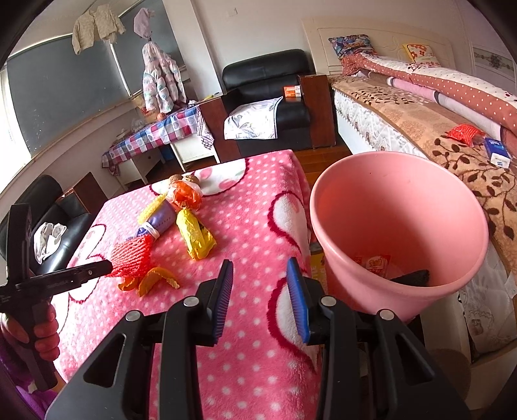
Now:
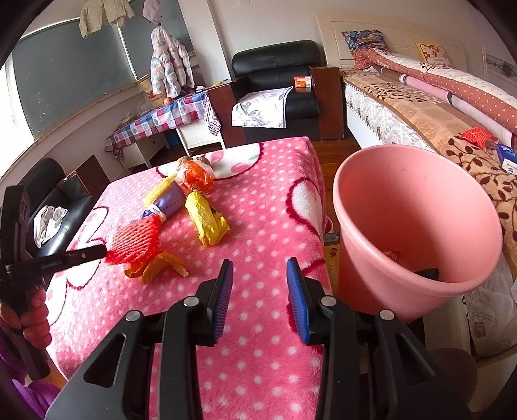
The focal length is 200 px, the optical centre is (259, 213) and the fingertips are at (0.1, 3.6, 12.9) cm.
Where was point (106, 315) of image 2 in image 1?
[107, 325]
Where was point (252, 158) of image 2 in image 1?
[238, 174]
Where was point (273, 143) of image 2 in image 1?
[258, 158]
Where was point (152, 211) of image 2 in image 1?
[146, 229]
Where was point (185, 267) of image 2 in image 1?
[176, 280]
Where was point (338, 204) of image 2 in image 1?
[314, 215]
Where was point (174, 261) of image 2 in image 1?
[166, 275]
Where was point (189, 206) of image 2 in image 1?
[179, 223]
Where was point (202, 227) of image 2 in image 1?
[190, 242]
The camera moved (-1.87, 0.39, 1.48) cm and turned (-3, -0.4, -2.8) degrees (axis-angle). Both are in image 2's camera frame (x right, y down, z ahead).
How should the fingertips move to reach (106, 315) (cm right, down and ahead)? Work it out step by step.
Same point in image 1: (107, 325)
Lens distortion: too large to triangulate
Estimated depth ≈ 17.0 cm
Right of the camera ≈ -19.2 cm
Down from the camera ≈ 12.9 cm
Offset = (right, down, depth) − fingertips = (-19.2, 12.9, 17.0) − (0.1, 3.6, 12.9) = (-19.3, 9.3, 4.1) cm
Between the fingers? no
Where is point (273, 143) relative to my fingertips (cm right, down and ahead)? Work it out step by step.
Same point in image 1: (258, 158)
Lens distortion: small
Corrected for the turn = (258, 158) rotated by (3, 0.4, 2.8) degrees = (262, 147)
Shift in x = 262 − 273 = -11 px
Pixels from centre = 262 − 259 = 3 px
Depth = (focal length × move right − pixels from centre × move ahead) ÷ shift = (200 × (-1.87) − 3 × 1.48) ÷ (-11) = (-374 − 4.44) ÷ (-11) = -378.44 ÷ (-11) = 34.4 cm
Right of the camera ≈ 2.6 cm
Down from the camera ≈ -12.5 cm
Offset = (right, down, depth) − fingertips = (2.6, -12.5, 34.4) − (0.1, 3.6, 12.9) = (2.5, -16.1, 21.5) cm
Between the fingers? no
